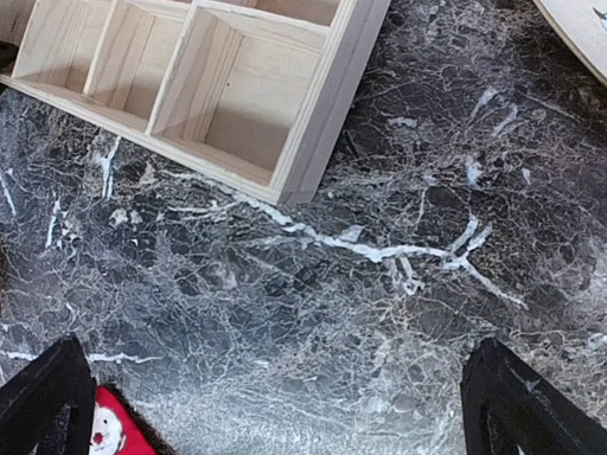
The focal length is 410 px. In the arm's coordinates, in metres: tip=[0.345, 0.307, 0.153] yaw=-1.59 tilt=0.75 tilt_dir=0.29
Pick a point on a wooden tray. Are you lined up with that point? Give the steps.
Wooden tray: pixel (218, 53)
Where the gripper would land, going straight down: (353, 309)
Error right in the image ~ -0.067 m
Error up in the image ~ 0.141 m
Image right, in the arm's axes = (cos(yaw), sin(yaw)) = (cos(-1.59), sin(-1.59)) = (-0.019, -1.000)
Image up, in the arm's axes = (-sin(yaw), cos(yaw)) = (1.000, -0.019)
Move = error right * image right + error up * image up = -0.067 * (-0.019, -1.000) + 0.141 * (1.000, -0.019) = (0.142, 0.064) m
Goal = tip + move = (0.345, 0.307) + (0.142, 0.064) = (0.487, 0.371) m
Length of the move = sqrt(0.142**2 + 0.064**2) = 0.156 m
Lined up (within 0.02 m)? 0.156 >= 0.02, so no
